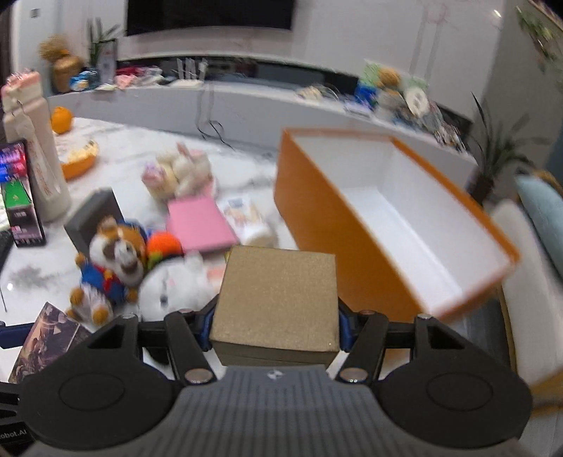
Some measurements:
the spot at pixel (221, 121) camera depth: 1.43 metres
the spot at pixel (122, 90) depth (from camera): 1.39 metres
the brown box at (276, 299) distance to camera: 0.11 metres
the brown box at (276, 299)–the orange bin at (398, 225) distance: 0.37 metres
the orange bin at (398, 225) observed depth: 0.41 metres
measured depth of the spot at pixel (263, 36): 1.24 metres
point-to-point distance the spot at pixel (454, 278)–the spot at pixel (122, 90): 2.03 metres
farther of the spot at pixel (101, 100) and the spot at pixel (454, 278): the spot at pixel (101, 100)
